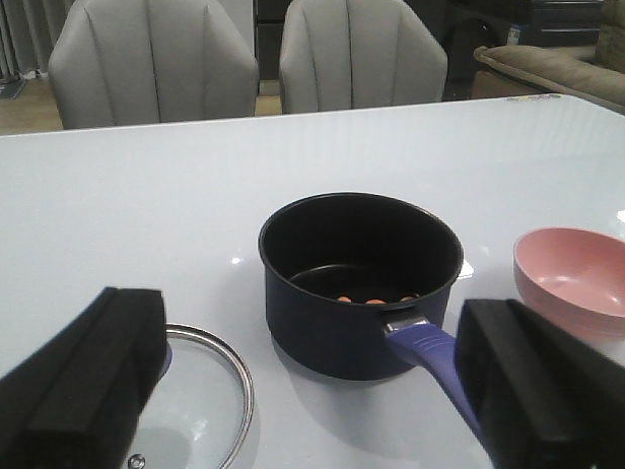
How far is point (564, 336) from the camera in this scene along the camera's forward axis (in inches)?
3.38

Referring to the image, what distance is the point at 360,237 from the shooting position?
50.1 centimetres

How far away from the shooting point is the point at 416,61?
133.3cm

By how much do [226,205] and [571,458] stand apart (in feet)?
1.92

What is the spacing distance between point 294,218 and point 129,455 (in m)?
0.23

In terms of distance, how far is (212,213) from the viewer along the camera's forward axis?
0.62 metres

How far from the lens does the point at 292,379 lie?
0.41 m

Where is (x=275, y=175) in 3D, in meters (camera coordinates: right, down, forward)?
(-0.054, -0.086, 0.716)

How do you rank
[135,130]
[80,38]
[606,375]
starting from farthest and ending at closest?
1. [80,38]
2. [135,130]
3. [606,375]

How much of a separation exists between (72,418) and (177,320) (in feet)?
1.32

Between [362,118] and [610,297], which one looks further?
[362,118]

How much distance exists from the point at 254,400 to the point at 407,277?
187 millimetres

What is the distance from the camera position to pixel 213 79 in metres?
1.25

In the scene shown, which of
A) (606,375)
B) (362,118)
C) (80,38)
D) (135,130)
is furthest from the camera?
(80,38)

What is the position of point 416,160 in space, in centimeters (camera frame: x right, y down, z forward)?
(16.3, -11.5, 77.2)

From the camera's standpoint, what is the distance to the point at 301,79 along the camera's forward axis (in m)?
1.26

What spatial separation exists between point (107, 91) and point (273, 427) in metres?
1.07

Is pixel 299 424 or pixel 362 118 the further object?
pixel 362 118

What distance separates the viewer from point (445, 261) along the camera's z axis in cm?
42.5

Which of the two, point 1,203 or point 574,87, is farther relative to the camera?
point 574,87

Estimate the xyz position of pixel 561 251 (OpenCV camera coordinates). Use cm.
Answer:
(25.3, 1.7, 50.9)

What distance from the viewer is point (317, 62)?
131.5 cm

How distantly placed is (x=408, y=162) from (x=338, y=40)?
2.322 feet
